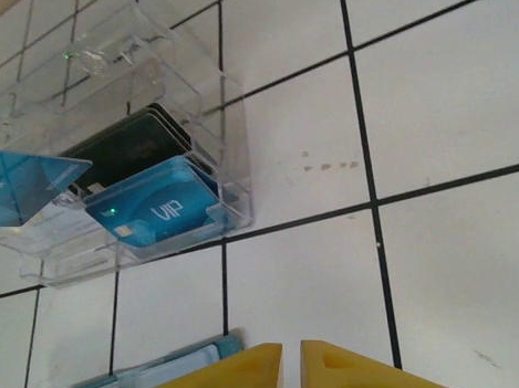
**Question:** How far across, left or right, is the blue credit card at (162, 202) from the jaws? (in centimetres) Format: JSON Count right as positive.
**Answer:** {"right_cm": -7.4}

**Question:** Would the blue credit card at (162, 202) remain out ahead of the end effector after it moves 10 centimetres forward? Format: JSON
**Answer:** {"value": true}

